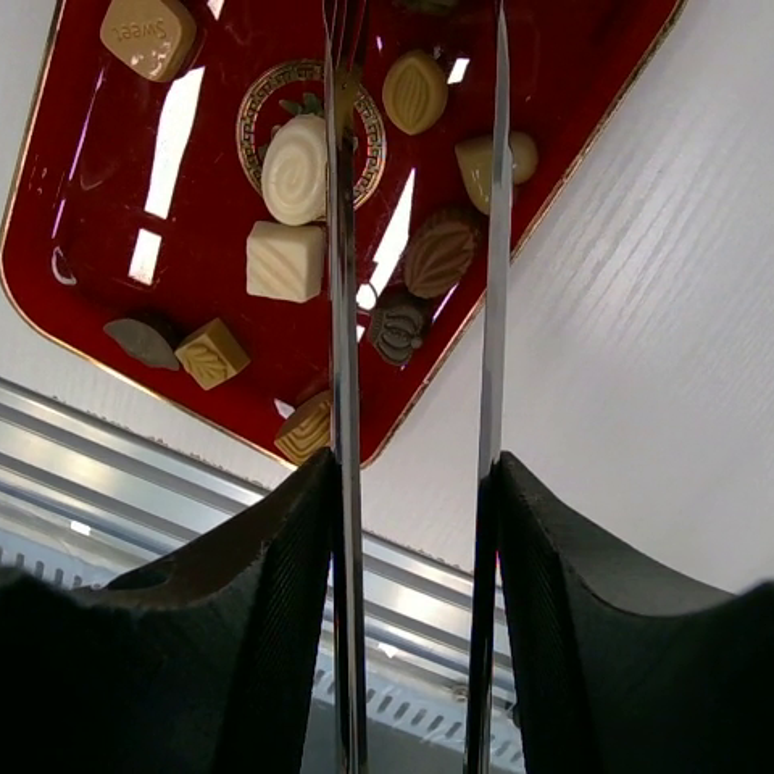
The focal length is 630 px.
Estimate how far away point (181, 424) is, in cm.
29.2
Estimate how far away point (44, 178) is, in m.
0.23
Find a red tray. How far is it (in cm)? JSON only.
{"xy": [78, 213], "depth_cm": 24.6}
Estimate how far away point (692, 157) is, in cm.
21.9
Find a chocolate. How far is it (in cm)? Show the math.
Location: (441, 253)
Edges: (414, 295), (465, 210)
Span in the image = sqrt((465 - 414)**2 + (295 - 210)**2) = 99 px
Real span ~ 3.5 cm
Depth = focal length * real span / span in the image = 630 * 3.5 / 99 = 22.3 cm
